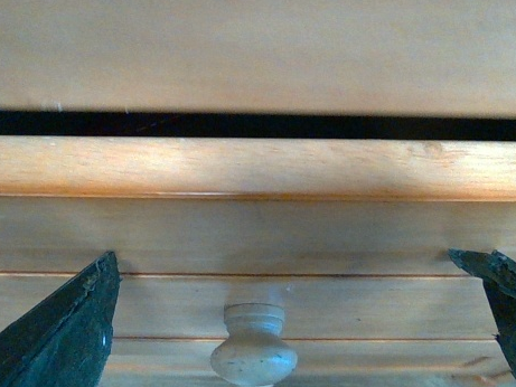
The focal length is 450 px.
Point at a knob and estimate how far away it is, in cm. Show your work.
Position in the image: (253, 347)
Opposite edges: (225, 339), (297, 359)
Apparent size = sqrt((297 - 225)^2 + (359 - 339)^2) = 75 px
Real size: about 1.8 cm
Distance from the camera = focal length * real size / apparent size = 450 * 1.8 / 75 = 10.8 cm
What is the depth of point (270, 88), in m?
0.071
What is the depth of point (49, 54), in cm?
6.8
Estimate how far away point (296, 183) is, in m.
0.076
